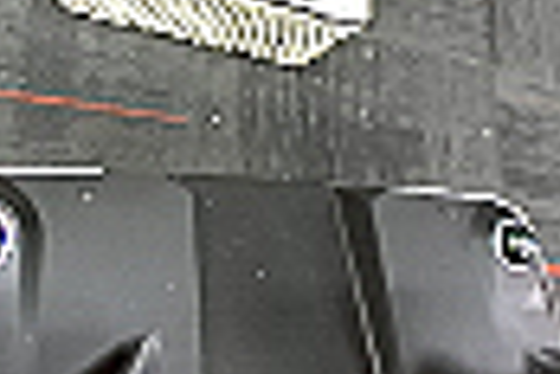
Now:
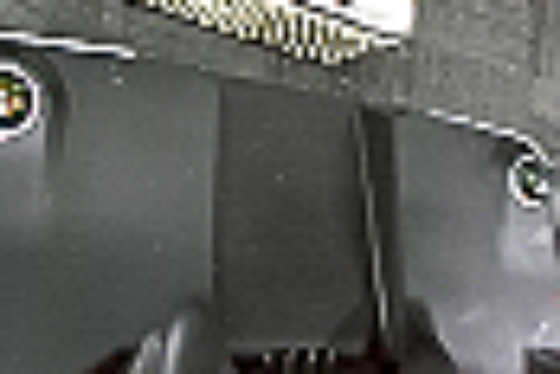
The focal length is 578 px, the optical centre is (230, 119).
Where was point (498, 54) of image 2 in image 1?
[458, 49]
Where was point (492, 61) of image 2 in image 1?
[453, 55]
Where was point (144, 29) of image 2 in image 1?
[119, 42]
